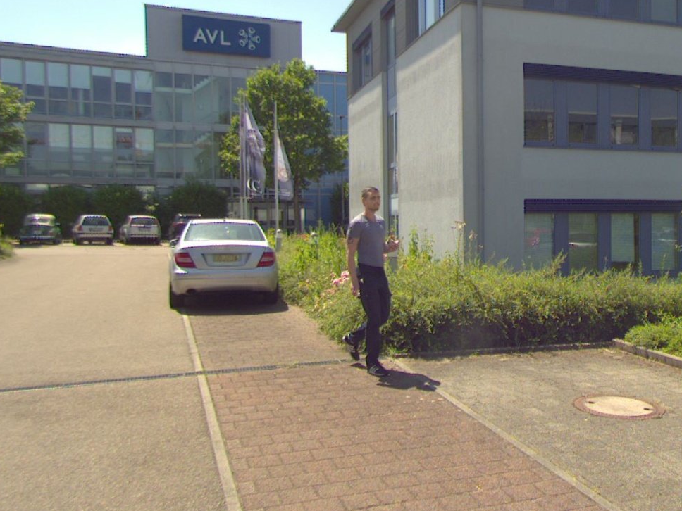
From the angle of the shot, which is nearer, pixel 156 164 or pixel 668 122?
pixel 668 122

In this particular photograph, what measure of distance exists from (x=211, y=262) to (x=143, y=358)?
154 inches

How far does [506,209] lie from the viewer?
16.3 meters

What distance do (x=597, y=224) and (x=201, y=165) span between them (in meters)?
37.3

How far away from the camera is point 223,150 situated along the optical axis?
41.0m

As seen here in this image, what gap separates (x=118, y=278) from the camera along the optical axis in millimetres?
17822

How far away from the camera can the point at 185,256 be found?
455 inches

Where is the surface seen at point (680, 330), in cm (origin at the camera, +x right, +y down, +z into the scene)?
(385, 83, 746)

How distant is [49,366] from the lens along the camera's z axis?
7.48 metres

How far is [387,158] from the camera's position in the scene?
77.2ft

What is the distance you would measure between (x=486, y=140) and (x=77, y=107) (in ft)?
122

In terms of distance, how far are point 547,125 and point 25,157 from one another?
37394mm

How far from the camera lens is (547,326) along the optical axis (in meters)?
8.14

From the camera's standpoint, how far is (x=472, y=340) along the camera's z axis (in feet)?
26.3

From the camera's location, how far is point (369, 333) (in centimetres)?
685

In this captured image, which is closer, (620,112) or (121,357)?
(121,357)

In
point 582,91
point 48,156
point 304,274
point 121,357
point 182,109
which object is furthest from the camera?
point 182,109

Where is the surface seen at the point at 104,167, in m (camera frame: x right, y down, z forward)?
(-14.54, -5.41, 47.08)

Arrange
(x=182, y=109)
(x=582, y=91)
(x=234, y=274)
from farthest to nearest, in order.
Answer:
(x=182, y=109), (x=582, y=91), (x=234, y=274)

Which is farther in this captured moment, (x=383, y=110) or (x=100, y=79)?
(x=100, y=79)

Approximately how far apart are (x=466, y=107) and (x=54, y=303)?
928cm

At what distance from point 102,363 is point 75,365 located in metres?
0.24

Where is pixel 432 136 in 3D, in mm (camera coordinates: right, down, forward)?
(2448, -3065, 18397)
